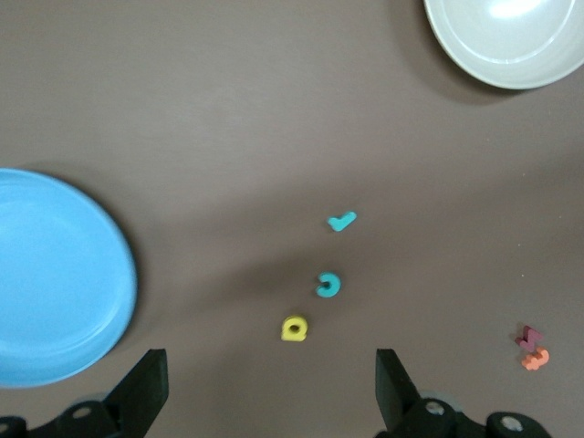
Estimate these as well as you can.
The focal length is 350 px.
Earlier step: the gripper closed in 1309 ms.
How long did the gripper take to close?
The gripper took 1309 ms to close.
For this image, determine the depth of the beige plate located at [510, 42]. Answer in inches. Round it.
13
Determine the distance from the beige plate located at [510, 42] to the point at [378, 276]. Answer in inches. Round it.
10
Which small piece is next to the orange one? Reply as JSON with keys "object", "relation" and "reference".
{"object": "dark pink piece", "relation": "next to", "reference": "orange piece"}
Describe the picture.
A blue plate, a pale dish and several small colourful pieces lie on a grey-brown surface, with two black gripper fingers at the bottom edge.
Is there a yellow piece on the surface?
Yes, there is a yellow piece on the surface.
